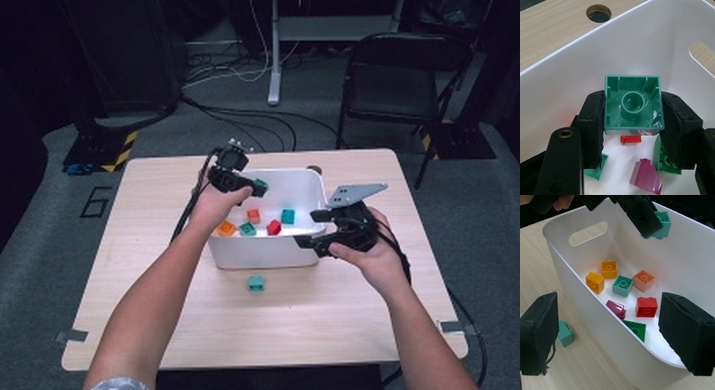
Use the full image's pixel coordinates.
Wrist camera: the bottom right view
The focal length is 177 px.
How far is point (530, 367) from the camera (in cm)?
7.4
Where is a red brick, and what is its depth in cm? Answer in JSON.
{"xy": [646, 306], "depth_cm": 28.9}
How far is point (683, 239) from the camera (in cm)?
26.3
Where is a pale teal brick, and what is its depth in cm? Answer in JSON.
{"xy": [622, 284], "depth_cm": 34.5}
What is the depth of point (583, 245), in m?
0.324
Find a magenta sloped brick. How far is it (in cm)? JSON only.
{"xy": [616, 308], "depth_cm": 29.0}
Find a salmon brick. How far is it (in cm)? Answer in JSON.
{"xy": [643, 280], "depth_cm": 33.7}
